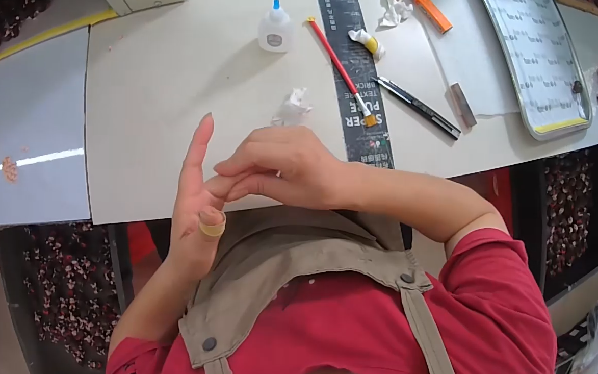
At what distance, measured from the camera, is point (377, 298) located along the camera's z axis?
0.840 ft

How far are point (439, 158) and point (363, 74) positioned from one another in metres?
0.15

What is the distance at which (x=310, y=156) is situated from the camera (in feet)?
0.84

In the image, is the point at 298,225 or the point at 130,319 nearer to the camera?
the point at 130,319

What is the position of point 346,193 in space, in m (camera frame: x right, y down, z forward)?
(0.044, 0.006, 0.289)

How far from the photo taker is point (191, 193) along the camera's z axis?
24.6 cm

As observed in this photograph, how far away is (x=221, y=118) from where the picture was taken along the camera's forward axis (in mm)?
368

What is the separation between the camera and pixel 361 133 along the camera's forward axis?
38.3 centimetres

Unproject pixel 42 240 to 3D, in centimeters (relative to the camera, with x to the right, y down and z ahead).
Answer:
(-64.8, 15.5, 59.6)

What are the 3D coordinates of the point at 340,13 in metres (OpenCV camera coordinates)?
(0.060, -0.236, 0.383)

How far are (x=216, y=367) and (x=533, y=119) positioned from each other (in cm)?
55.0

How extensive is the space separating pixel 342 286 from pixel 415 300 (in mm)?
67

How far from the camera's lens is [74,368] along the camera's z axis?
1.947 ft

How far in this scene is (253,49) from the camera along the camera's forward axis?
37.3 centimetres

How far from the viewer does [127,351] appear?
27.9cm

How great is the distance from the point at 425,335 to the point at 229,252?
317 mm

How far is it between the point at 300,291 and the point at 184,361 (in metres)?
0.12

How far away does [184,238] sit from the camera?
24.6 cm

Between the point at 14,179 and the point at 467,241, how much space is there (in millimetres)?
623
